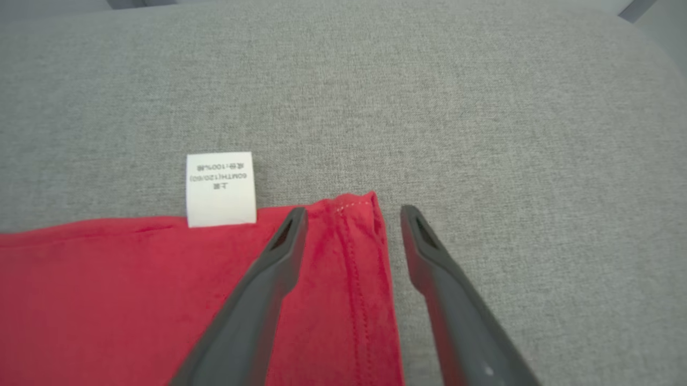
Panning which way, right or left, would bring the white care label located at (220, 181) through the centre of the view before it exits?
Left.
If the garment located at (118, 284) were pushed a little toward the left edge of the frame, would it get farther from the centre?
Yes.
